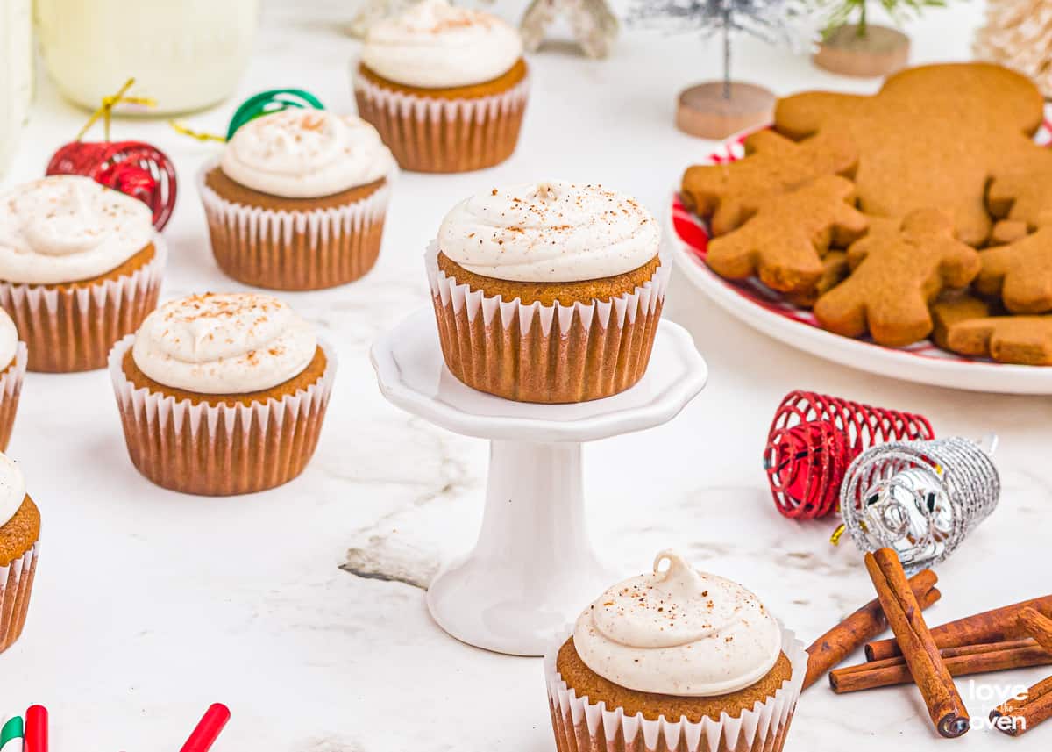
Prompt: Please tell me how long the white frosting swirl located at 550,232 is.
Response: 6.2 centimeters

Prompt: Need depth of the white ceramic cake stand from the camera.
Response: 65.7 centimeters

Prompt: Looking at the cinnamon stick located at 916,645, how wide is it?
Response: 0.9 centimeters

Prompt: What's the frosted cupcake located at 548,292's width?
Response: 6.6 centimeters

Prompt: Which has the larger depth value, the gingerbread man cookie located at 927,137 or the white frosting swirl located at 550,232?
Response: the gingerbread man cookie

